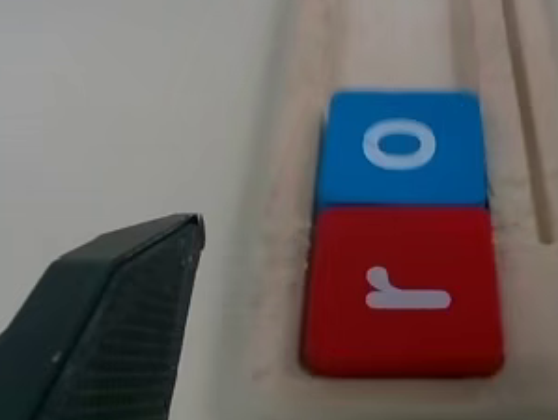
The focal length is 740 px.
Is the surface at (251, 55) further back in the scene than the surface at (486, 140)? yep
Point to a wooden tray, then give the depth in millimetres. (430, 381), 120 millimetres
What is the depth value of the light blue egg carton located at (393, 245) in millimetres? light blue egg carton not found
